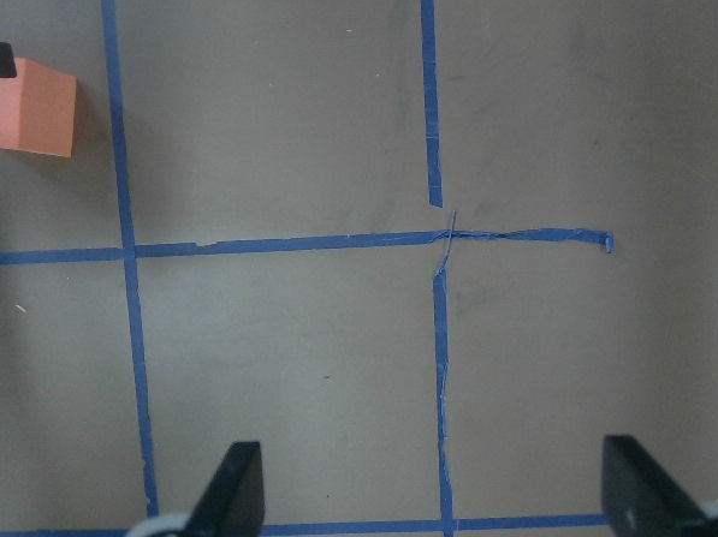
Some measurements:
Query: Are my fingertips within 0.2 meters of the orange block? True or false?
Result: false
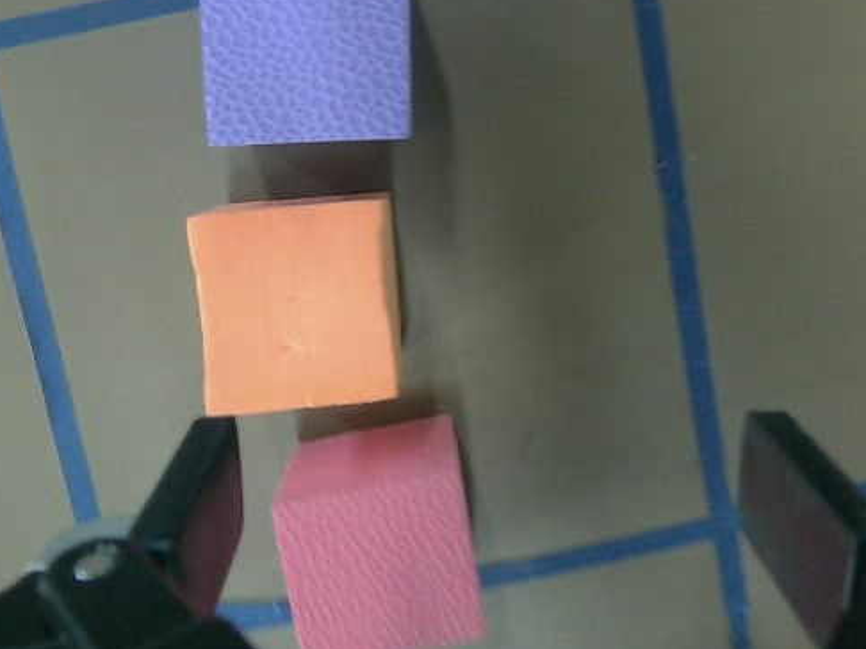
Query: Are my fingertips within 0.2 meters of the orange block @ (x=298, y=302)? True or false?
Result: true
